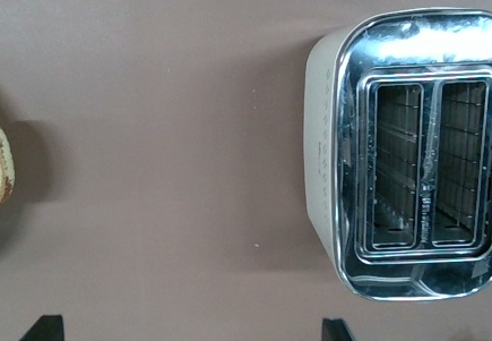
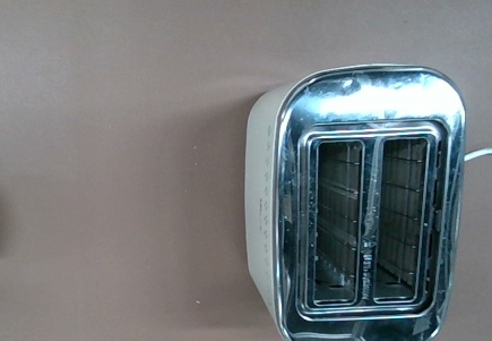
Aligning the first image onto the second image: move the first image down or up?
Down

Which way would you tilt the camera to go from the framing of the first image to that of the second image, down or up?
Up

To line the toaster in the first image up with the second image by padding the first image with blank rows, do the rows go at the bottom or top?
Top

